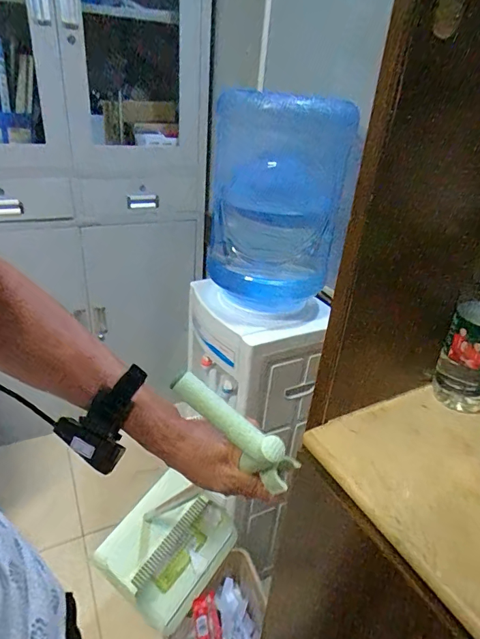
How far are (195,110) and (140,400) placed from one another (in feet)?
3.85

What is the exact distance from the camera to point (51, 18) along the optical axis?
3.583ft

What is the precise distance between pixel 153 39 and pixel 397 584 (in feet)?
5.24

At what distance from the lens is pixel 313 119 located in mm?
627

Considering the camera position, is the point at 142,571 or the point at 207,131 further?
the point at 207,131

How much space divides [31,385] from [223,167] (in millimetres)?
612

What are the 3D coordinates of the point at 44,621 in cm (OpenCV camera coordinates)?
(-15.1, 23.4, 32.7)

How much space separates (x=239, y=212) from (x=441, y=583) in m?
0.76

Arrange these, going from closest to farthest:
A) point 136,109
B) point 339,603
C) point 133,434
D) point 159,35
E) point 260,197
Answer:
1. point 133,434
2. point 260,197
3. point 339,603
4. point 159,35
5. point 136,109

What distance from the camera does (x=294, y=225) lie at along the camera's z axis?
2.793ft

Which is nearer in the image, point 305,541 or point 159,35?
point 305,541

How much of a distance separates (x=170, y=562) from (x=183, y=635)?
0.645 feet

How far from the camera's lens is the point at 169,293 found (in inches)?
61.02

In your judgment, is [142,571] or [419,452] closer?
[419,452]

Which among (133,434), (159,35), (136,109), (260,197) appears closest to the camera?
(133,434)

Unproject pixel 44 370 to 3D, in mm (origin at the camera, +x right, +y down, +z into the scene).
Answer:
(-181, 47, 393)

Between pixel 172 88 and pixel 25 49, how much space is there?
41.2cm

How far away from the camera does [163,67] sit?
130.8 cm

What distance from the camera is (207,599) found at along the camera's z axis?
94.4 centimetres

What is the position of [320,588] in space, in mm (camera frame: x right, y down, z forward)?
(189, 631, 991)

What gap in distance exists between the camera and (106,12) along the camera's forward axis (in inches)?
52.14

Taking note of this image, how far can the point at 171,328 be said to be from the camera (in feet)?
5.19

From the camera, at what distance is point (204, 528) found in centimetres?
99.4
